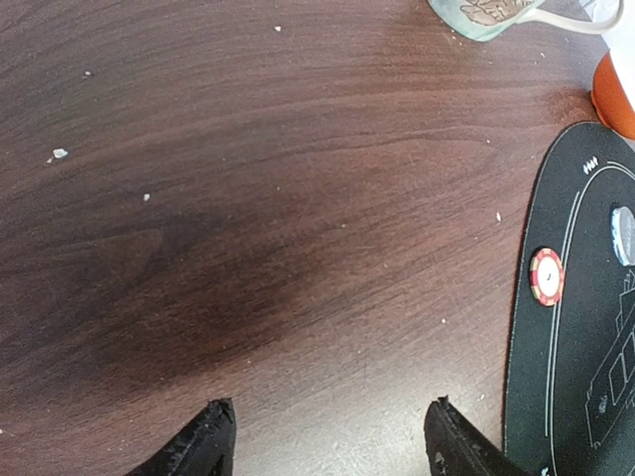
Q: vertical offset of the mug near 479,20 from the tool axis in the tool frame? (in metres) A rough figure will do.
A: Up: 0.16 metres
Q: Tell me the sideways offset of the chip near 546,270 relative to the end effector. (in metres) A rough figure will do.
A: Right: 0.15 metres
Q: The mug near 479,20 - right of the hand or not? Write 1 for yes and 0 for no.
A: 1
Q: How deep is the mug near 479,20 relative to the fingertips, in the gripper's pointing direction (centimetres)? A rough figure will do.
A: Approx. 19 centimetres
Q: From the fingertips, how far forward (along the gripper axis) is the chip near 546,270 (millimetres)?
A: Approx. 112 millimetres
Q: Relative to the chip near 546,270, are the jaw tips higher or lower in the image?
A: Lower
